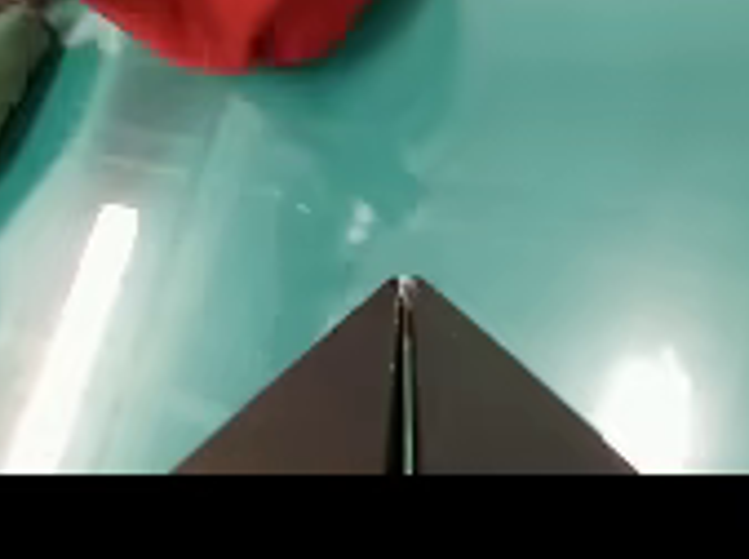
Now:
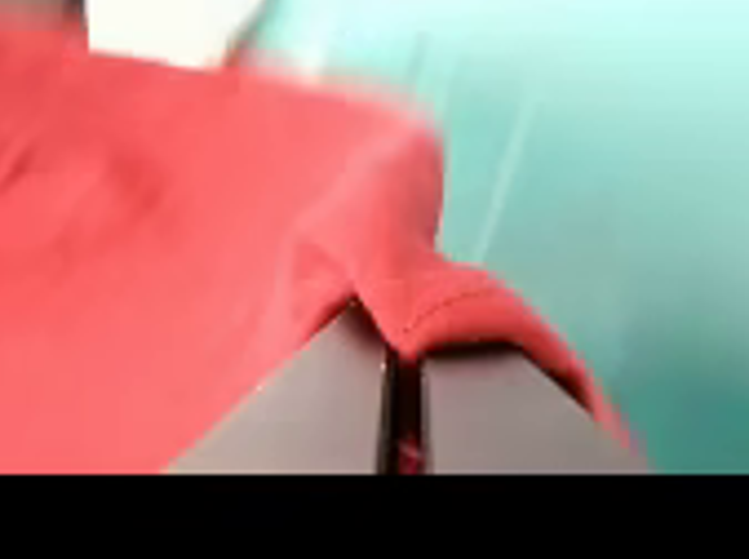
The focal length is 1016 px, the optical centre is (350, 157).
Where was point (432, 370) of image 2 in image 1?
on the gripper
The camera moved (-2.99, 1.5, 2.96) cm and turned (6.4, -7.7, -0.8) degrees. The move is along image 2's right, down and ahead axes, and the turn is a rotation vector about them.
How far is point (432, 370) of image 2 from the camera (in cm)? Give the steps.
Same point in image 1: it moves with the camera, so can't triangulate
Depth ≈ 13.3 cm
